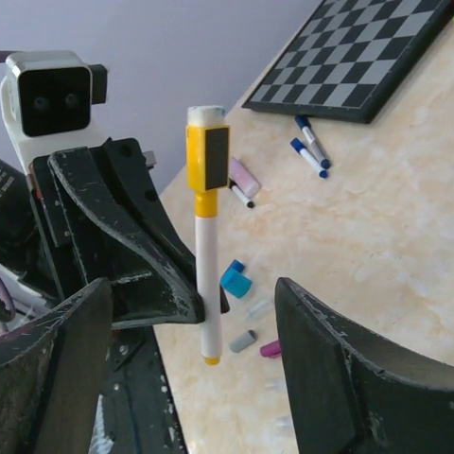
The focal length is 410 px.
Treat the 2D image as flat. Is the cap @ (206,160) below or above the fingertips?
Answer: above
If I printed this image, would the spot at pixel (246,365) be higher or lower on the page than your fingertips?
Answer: lower
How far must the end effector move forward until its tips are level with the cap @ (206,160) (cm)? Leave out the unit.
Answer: 3.3
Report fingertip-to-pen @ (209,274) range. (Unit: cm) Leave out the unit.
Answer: 2.2
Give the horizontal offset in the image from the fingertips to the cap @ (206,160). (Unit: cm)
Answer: right: 0.4
